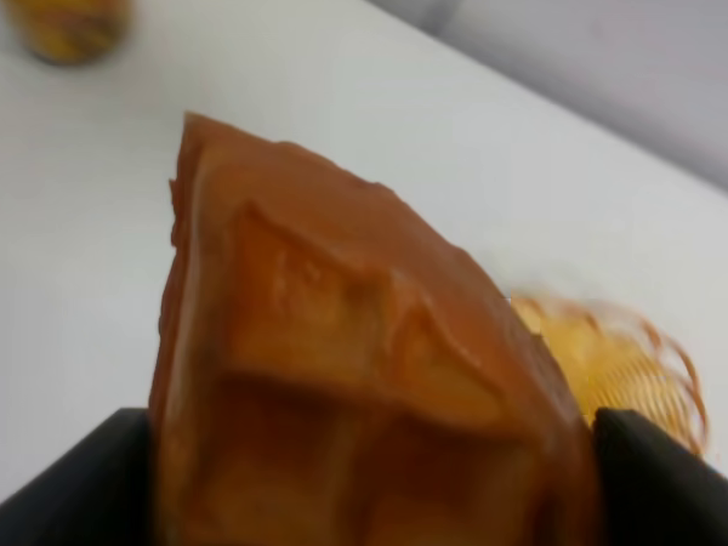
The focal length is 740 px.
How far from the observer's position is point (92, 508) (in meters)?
0.094

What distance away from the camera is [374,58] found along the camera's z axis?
15.63 inches

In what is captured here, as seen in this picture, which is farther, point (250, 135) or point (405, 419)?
point (250, 135)

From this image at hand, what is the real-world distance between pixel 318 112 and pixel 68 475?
0.310 metres

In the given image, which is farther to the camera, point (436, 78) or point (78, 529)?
point (436, 78)

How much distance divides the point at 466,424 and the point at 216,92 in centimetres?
31.5

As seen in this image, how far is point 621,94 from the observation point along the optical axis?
16.73 inches

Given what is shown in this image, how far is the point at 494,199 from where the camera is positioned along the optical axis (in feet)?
1.285

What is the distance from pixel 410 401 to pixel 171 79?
319 mm

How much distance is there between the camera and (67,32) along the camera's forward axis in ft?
1.137

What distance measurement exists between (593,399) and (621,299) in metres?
0.072

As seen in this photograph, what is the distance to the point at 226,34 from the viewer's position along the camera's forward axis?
0.385m

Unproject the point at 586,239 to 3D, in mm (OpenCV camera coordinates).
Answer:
(118, -18, 396)

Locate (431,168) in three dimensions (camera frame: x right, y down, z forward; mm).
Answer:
(35, -55, 389)

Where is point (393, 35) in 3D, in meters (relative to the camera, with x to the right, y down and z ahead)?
(0.016, -0.128, 0.403)

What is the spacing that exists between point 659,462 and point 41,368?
11.72 inches

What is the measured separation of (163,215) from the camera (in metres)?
0.358

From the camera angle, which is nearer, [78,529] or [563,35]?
[78,529]

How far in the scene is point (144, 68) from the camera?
373 mm

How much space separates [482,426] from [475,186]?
30.7cm

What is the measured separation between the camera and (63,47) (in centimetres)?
35.5
